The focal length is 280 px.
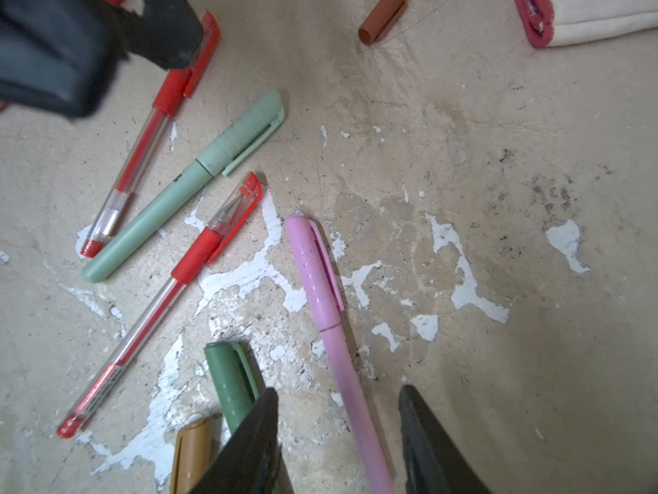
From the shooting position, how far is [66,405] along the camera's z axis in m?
0.14

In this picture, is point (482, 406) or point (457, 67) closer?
point (482, 406)

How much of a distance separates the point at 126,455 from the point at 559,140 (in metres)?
0.29

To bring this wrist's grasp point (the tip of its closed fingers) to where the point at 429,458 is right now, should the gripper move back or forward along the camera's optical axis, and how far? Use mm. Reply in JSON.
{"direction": "back", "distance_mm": 28}

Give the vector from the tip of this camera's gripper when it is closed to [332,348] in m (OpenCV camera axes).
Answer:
(-0.001, -0.003, 0.045)

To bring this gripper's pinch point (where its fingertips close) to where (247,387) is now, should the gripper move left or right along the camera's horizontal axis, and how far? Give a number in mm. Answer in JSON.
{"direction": "left", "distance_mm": 44}

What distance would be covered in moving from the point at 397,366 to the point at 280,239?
9.1cm

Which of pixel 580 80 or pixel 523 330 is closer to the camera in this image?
pixel 523 330

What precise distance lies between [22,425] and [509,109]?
31.4 cm

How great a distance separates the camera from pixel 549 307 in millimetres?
154

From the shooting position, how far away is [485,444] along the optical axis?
0.14 m

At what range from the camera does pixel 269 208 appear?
0.16 meters

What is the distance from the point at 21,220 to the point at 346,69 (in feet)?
0.66

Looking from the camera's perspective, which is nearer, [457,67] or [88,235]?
[88,235]

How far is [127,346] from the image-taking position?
140 mm

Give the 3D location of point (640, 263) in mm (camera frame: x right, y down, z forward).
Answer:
(185, 9, 159)

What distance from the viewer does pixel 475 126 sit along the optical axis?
0.17m

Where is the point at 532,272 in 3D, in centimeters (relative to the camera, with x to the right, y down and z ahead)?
(11.7, 1.4, 15.7)

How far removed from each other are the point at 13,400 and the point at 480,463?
9.40 inches

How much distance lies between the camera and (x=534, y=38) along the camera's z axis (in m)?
0.18

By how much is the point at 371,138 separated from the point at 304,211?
5.8 cm

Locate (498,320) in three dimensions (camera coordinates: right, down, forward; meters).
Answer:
(0.095, 0.038, 0.153)

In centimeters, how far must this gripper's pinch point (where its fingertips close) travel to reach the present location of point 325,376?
5.4

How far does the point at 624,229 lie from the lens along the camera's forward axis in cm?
16.2

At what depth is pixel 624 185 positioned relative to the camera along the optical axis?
167mm
